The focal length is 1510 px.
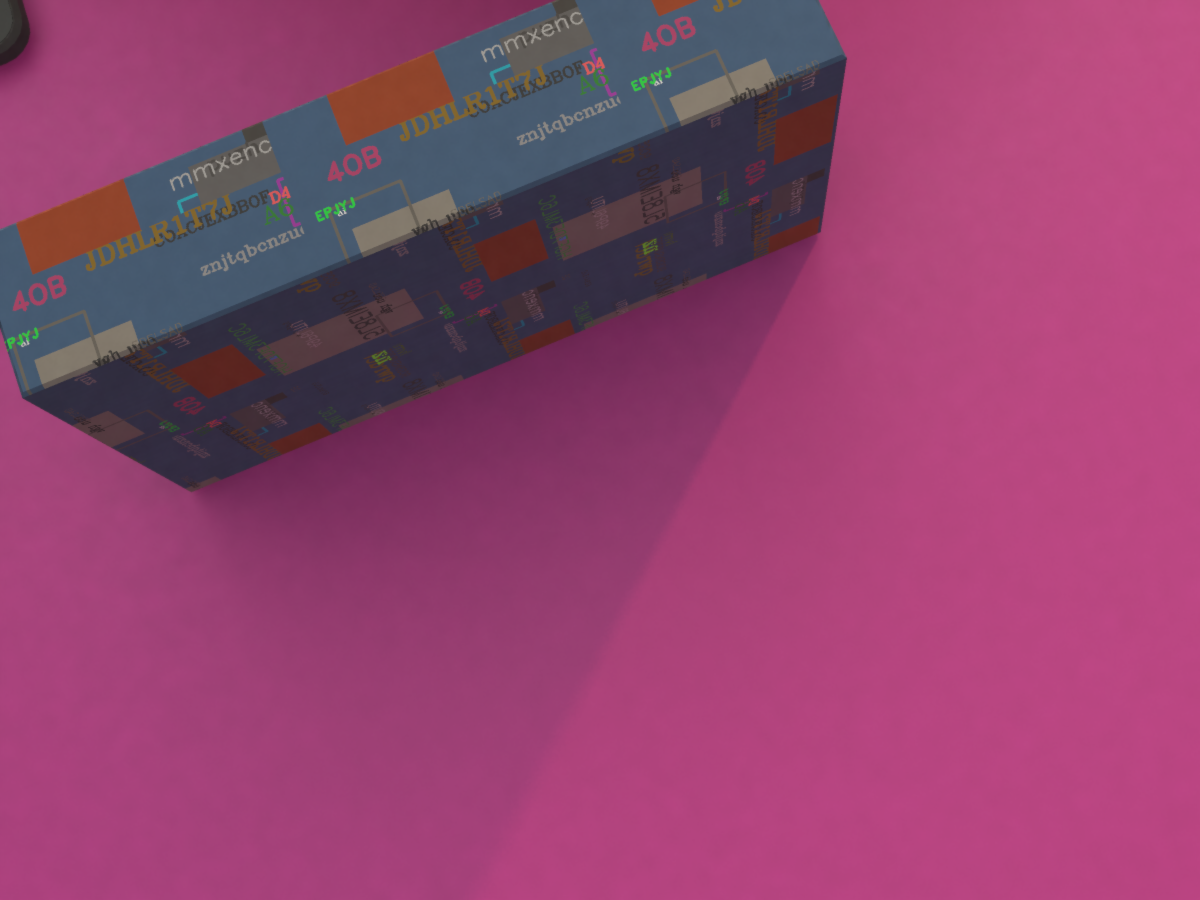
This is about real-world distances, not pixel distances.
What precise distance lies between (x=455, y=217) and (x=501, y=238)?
2.0 centimetres

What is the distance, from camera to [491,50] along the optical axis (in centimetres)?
30.9

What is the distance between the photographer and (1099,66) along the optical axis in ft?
1.31

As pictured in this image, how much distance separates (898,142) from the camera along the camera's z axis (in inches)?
15.78

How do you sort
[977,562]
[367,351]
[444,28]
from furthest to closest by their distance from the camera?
[444,28] → [977,562] → [367,351]

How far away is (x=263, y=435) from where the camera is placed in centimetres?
37.6

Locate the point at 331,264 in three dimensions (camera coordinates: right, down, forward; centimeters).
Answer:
(-5.4, -3.7, 30.1)

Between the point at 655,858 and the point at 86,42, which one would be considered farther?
the point at 86,42

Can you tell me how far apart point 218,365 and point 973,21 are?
22.2 centimetres

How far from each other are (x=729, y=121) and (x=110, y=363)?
134mm

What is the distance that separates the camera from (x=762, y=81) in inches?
11.89

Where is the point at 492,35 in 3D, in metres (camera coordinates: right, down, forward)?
(-0.022, -0.085, 0.310)

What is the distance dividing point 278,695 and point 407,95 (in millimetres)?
159

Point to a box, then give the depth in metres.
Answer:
(422, 226), 0.302 metres

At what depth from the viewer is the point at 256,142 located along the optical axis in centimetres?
30.9

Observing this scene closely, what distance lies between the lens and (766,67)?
303mm

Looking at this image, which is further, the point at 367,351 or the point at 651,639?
the point at 651,639

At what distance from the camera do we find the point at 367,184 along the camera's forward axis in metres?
0.30
